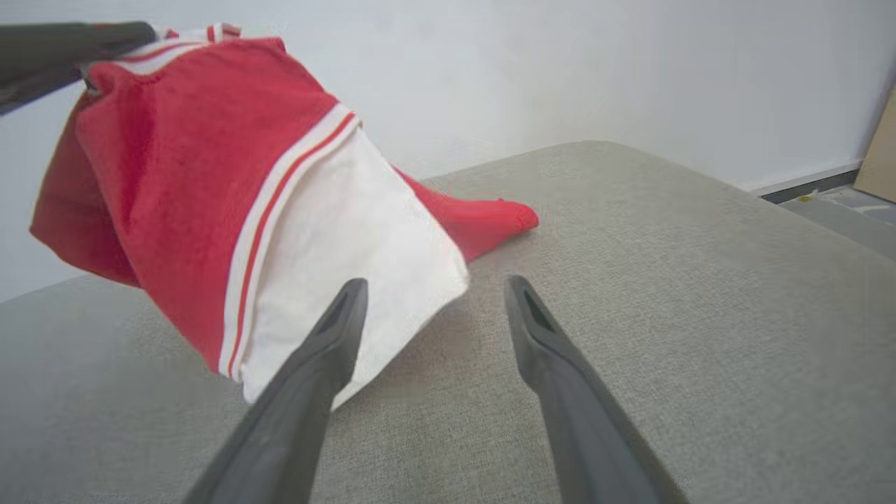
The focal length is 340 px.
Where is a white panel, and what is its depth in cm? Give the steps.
Pixel: (350, 230)
Edges: (236, 358), (420, 204)
Size in the image = √((420 − 236)² + (358 − 204)²) = 240 px
Actual size ≈ 14.5 cm
Depth = focal length × actual size / size in the image = 340 × 14.5 / 240 = 20.5 cm
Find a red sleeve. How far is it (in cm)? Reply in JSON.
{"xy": [514, 213], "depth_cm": 28.6}
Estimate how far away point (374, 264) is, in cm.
20.7
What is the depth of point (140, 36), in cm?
17.3
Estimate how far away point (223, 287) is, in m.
0.195
